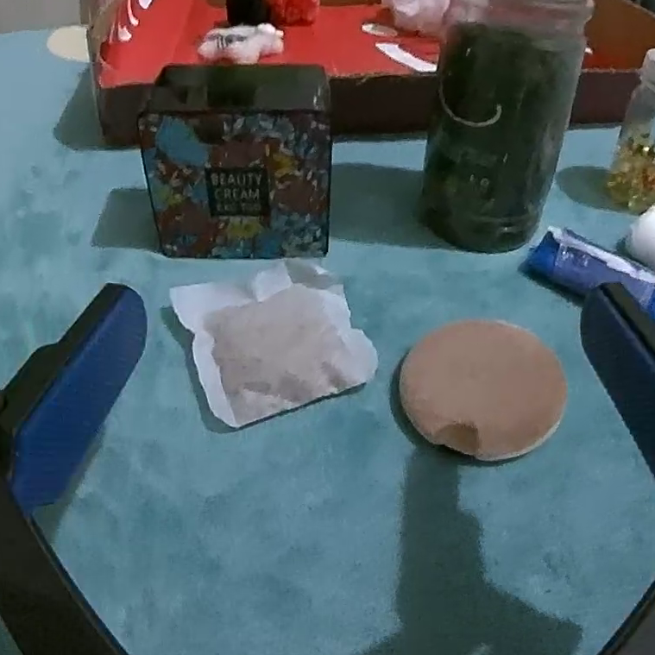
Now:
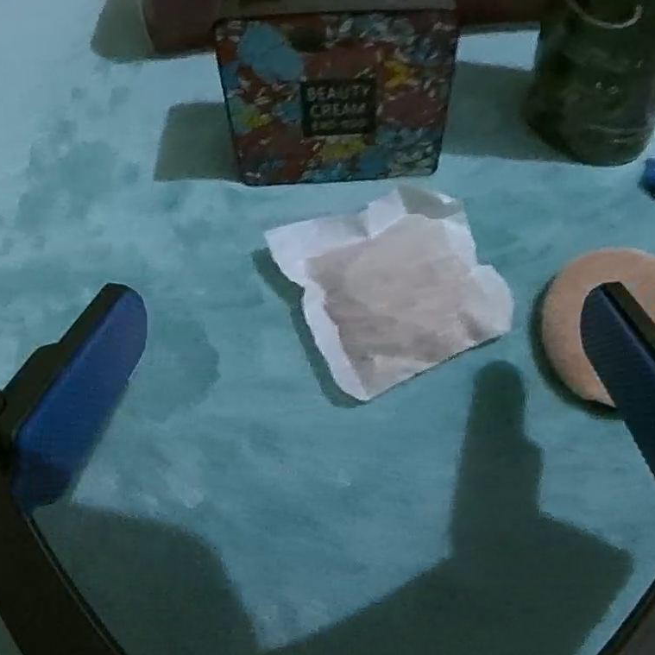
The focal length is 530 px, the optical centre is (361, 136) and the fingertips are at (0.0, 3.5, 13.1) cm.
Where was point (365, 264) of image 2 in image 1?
[247, 319]
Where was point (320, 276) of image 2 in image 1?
[211, 327]
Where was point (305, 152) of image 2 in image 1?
[213, 230]
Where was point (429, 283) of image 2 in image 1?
[298, 337]
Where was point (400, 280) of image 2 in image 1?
[273, 332]
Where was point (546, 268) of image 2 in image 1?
[414, 335]
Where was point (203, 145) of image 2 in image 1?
[135, 222]
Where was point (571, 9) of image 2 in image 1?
[446, 112]
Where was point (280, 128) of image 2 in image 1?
[191, 207]
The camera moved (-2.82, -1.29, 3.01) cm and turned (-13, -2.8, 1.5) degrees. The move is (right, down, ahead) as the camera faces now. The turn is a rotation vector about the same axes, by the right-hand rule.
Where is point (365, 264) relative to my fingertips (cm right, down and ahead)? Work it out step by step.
Match in image 1: (247, 319)
Lens distortion: too large to triangulate
Depth ≈ 14.4 cm
Right of the camera = (x - centre x) * depth / focal length = (365 - 361) * 14.4 / 530 = 0.1 cm
Down from the camera = (y - centre y) * depth / focal length = (264 - 136) * 14.4 / 530 = 3.5 cm
Offset = (right, down, depth) - fingertips = (0.1, 3.5, 14.4) - (0.0, 3.5, 13.1) = (0.1, 0.0, 1.3) cm
If I closed now, would that point be between the fingertips? maybe
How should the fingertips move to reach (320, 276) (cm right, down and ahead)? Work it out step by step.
Match in image 1: (211, 327)
Lens distortion: too large to triangulate
Depth ≈ 14.2 cm
Right of the camera = (x - centre x) * depth / focal length = (320 - 361) * 14.2 / 530 = -1.1 cm
Down from the camera = (y - centre y) * depth / focal length = (276 - 136) * 14.2 / 530 = 3.8 cm
Offset = (right, down, depth) - fingertips = (-1.1, 3.8, 14.2) - (0.0, 3.5, 13.1) = (-1.1, 0.3, 1.1) cm
If I closed now, would that point be between the fingertips? maybe
